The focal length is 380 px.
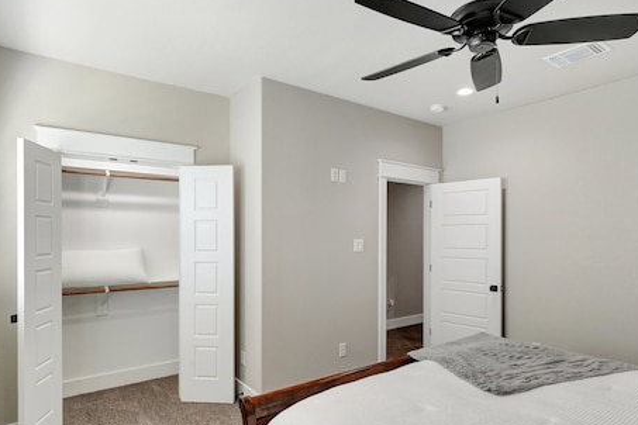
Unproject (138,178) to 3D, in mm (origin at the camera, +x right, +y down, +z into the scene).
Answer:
(-1541, -285, 3274)

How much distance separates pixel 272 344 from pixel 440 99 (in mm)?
2741

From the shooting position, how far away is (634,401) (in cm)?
154

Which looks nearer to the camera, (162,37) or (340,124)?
(162,37)

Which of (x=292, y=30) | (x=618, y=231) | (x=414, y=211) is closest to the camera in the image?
(x=292, y=30)

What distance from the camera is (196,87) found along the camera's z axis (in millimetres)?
3482

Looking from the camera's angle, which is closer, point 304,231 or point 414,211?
point 304,231

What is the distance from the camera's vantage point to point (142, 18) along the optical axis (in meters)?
2.38

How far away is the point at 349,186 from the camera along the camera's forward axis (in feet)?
12.2

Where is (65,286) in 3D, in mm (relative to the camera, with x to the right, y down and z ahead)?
(-2006, 593, 2973)

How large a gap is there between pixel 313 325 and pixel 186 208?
151cm

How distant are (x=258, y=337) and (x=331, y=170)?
1.62 m

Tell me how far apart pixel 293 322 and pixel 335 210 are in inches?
43.5

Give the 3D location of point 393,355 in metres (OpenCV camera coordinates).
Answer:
(0.91, 1.74, 4.48)

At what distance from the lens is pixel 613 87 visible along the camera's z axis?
3.26 meters

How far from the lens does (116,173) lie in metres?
3.14

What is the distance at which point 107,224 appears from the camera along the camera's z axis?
10.9 feet

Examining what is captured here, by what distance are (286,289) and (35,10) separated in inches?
96.9

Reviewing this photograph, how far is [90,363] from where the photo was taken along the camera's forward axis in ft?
10.4

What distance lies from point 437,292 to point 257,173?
2458 mm

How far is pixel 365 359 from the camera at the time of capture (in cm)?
371

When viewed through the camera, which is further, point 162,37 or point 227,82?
point 227,82

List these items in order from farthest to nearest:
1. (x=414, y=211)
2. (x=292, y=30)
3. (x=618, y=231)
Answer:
(x=414, y=211) > (x=618, y=231) > (x=292, y=30)
